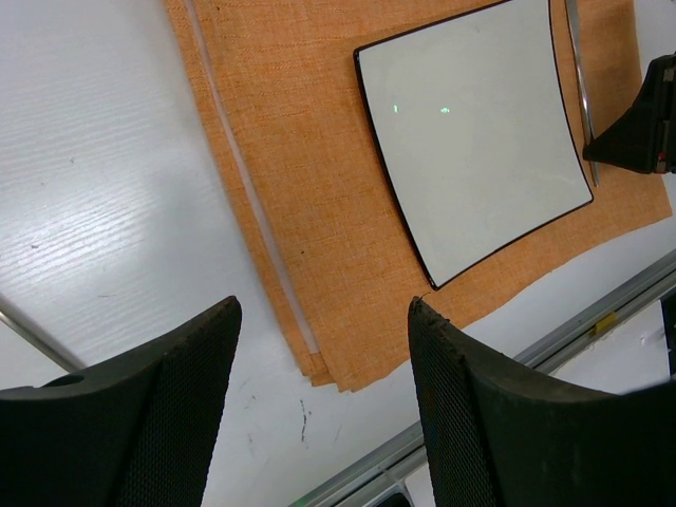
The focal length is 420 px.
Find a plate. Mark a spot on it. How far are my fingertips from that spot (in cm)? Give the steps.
Where the fingertips would meet: pixel (321, 303), depth ≈ 14.9 cm
Plate: pixel (475, 127), depth ≈ 38.0 cm
Ahead = object depth − fingertip depth = 38.0 − 14.9 = 23.1 cm
Right of the fingertips ≈ 13.3 cm
Down from the fingertips ≈ -13.6 cm
Distance = √(ahead² + right² + down²) = √(23.1² + 13.3² + (-13.6)²) = 29.9 cm
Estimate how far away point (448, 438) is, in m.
0.095
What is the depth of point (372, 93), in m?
0.338
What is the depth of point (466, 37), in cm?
36.3
